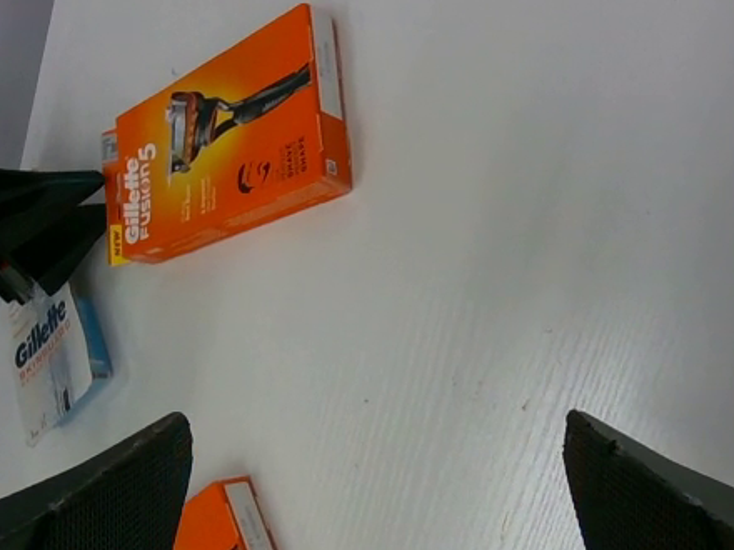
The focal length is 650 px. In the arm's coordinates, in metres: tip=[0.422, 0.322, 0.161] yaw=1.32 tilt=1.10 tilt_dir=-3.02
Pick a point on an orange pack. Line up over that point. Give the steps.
Orange pack: at (239, 145)
Going straight down, the gripper lands at: (584, 420)
Offset right in the image ≈ -0.183 m
Offset up in the image ≈ 0.154 m
Image right, in the arm's axes = (cos(yaw), sin(yaw)) = (cos(1.32), sin(1.32)) = (0.248, 0.969)
Image up, in the arm's axes = (-sin(yaw), cos(yaw)) = (-0.969, 0.248)
Move = offset right · image right + offset up · image up = -0.183 · (0.248, 0.969) + 0.154 · (-0.969, 0.248) = (-0.195, -0.139) m
Target = tip + move = (0.422, 0.322) + (-0.195, -0.139) = (0.227, 0.183) m
Length of the move = √((-0.195)² + (-0.139)²) = 0.239 m
Lined up before the move (within 0.02 m)? 0.239 ≥ 0.02, so no
